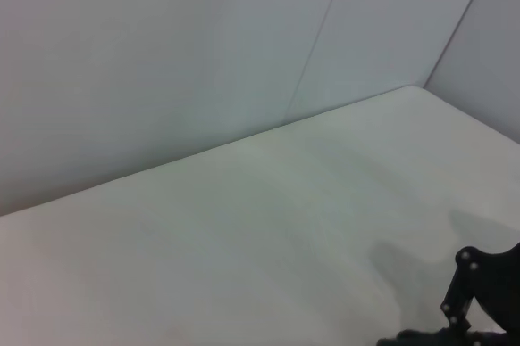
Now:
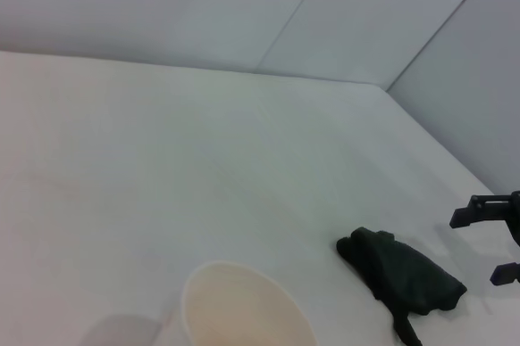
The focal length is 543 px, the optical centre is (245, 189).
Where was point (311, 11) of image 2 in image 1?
[326, 47]
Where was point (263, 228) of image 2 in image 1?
[335, 319]
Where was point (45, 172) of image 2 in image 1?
[97, 342]
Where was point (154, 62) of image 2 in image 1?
[180, 153]
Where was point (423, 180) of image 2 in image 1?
[491, 184]
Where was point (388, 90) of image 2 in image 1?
[425, 85]
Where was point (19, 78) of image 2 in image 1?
[50, 233]
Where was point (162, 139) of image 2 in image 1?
[207, 248]
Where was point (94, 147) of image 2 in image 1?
[141, 288]
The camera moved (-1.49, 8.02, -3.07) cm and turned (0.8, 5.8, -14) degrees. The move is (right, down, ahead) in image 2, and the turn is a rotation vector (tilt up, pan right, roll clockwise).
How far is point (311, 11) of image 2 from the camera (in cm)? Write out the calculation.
Match in image 1: (326, 47)
Lens distortion: small
With the camera's turn undone = (326, 47) rotated by (-0.8, -5.8, 14) degrees = (301, 74)
Disparity in y = 74 - 11 = 63 px
Pixels from centre = 74 - 189 = -115 px
Depth = (focal length * move down - pixels from centre * move ahead) / disparity = (543 * 8.02 - (-115) * (-3.07)) / 63 = (4354.86 - 353.05) / 63 = 4001.81 / 63 = 63.5 cm
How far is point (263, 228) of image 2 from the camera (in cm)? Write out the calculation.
Match in image 1: (335, 319)
Lens distortion: small
With the camera's turn undone = (335, 319) rotated by (-0.8, -5.8, 14) degrees = (245, 337)
Disparity in y = 337 - 228 = 109 px
Pixels from centre = 337 - 189 = 148 px
Depth = (focal length * move down - pixels from centre * move ahead) / disparity = (543 * 8.02 - 148 * (-3.07)) / 109 = (4354.86 - (-454.36)) / 109 = 4809.22 / 109 = 44.1 cm
